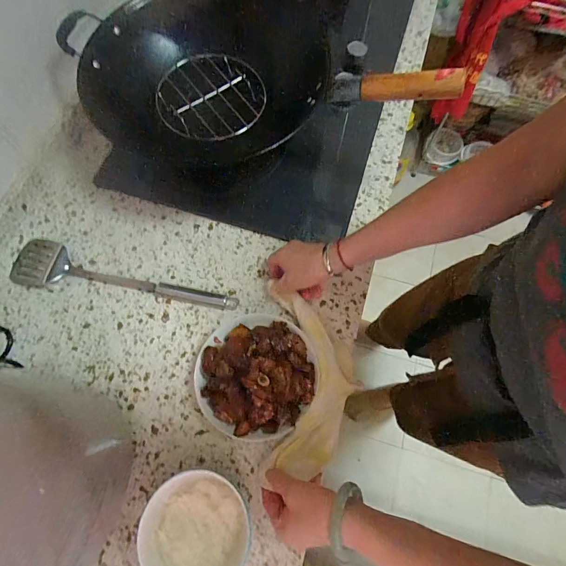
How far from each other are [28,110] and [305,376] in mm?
605

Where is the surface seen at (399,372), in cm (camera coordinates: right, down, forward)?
(42.5, 32.7, 127.2)

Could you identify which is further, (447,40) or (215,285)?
(447,40)

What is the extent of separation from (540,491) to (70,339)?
2.073 feet

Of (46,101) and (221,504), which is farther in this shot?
(46,101)

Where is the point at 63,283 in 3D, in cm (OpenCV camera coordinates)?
(-34.6, 0.1, 55.2)

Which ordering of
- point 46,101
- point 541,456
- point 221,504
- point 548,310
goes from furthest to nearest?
point 46,101 > point 221,504 > point 541,456 > point 548,310

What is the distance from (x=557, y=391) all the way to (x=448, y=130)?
1.50m

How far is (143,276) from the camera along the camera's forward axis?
560mm

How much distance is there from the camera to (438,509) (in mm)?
1108

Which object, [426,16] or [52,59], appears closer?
[52,59]

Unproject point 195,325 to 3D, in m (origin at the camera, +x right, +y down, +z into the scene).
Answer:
(-0.132, 0.065, 0.531)

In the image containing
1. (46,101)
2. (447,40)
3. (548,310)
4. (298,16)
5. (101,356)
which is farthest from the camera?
(447,40)

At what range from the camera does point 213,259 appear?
0.57 metres

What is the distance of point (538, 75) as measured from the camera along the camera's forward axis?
44.10 inches

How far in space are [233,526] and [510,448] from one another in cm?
33.4

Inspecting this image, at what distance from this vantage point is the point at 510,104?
116.7 cm

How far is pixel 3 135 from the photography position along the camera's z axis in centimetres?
54.6

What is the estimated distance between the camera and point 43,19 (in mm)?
514

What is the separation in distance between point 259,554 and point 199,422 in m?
0.17

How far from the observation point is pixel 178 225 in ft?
1.94

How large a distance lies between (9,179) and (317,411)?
601mm

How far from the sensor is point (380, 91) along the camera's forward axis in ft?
1.47
